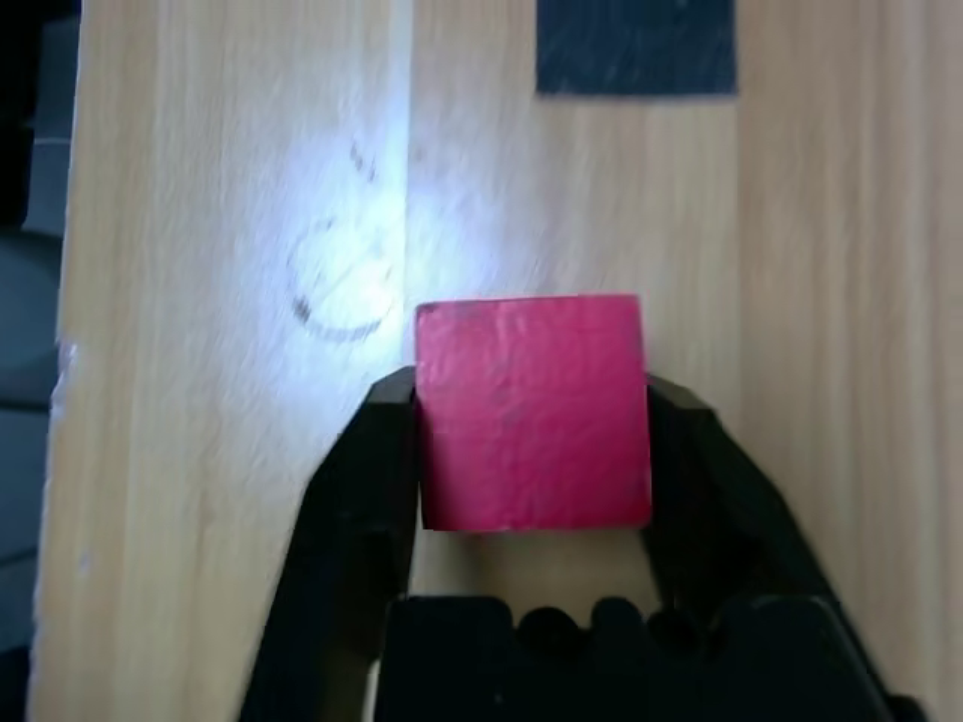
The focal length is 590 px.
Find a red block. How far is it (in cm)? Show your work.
Pixel: (531, 411)
Edge pixels: (532, 297), (537, 529)
Apparent size = sqrt((537 - 532)^2 + (529 - 297)^2) = 232 px
Physical size ≈ 4.1 cm
Depth = focal length * physical size / apparent size = 590 * 4.1 / 232 = 10.4 cm
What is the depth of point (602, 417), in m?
0.104
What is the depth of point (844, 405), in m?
0.133
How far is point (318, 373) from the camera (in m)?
0.146
